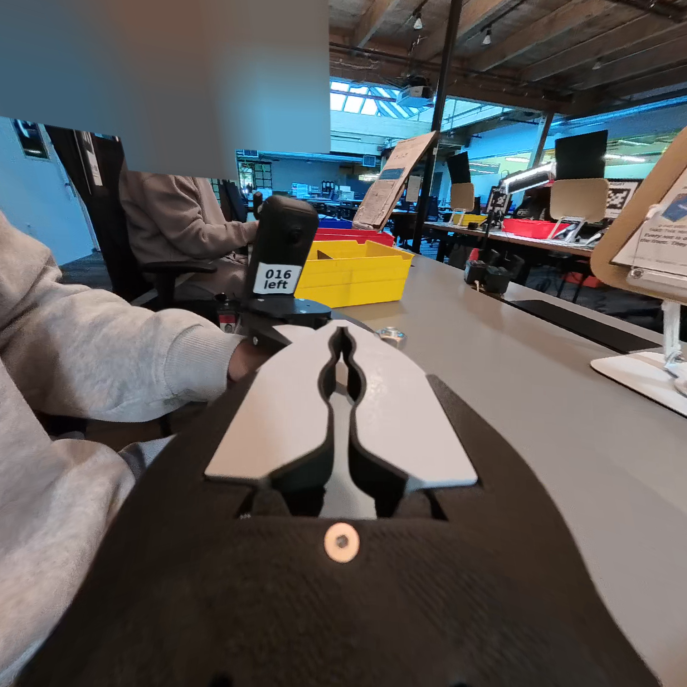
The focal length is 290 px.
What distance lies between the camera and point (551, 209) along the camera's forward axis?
189.3 cm

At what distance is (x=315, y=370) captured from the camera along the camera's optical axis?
97mm

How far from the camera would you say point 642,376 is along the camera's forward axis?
398 mm

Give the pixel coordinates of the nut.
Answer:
[391,335]

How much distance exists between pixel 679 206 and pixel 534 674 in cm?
51.6

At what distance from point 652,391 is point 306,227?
0.473m

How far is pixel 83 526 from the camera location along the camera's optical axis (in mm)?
194

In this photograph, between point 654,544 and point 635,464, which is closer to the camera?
point 654,544

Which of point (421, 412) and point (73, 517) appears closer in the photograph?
point (421, 412)

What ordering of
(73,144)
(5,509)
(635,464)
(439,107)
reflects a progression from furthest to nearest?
(439,107) → (73,144) → (635,464) → (5,509)

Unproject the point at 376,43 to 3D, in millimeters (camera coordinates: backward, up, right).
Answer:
(-4988, 5192, 567)

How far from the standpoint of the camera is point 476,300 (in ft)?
2.282

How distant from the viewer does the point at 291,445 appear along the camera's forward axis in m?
0.072

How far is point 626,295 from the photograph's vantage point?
319.8cm

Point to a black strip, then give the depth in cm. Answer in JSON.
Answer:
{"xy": [579, 327], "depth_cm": 56.5}

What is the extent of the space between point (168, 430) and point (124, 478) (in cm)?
81.5

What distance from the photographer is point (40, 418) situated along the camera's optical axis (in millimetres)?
308

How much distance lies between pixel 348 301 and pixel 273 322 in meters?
0.397

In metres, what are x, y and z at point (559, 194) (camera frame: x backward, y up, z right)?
(-1.803, 0.934, 1.353)
